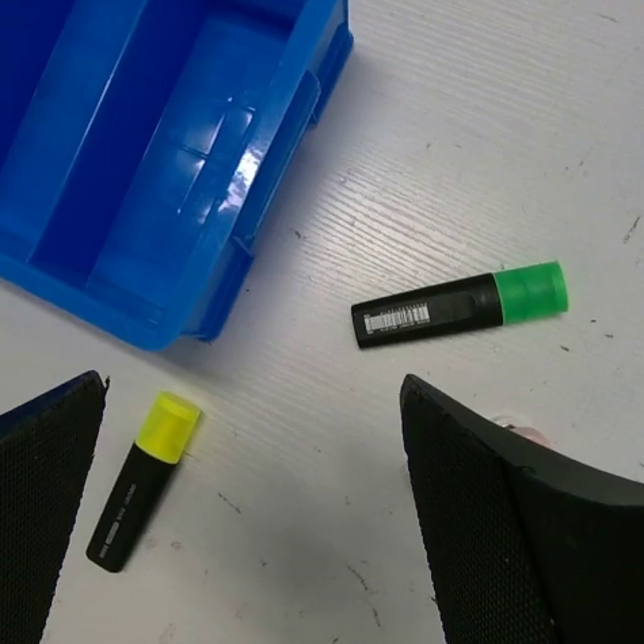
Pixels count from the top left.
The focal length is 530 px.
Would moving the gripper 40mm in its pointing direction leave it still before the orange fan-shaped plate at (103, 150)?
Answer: This photo doesn't show any orange fan-shaped plate.
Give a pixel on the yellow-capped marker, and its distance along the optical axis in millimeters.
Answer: (143, 481), 289mm
